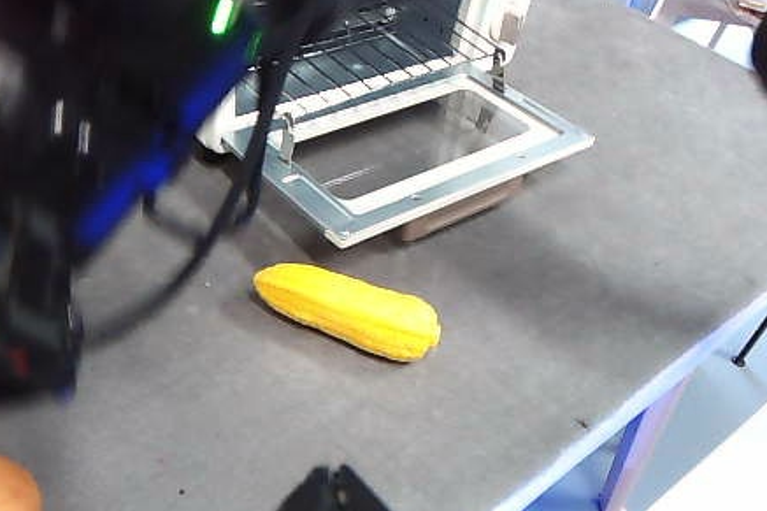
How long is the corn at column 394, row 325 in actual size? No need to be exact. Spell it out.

thirteen centimetres

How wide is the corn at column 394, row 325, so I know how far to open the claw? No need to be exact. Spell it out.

four centimetres

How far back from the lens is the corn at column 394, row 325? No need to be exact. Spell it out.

fifty-two centimetres

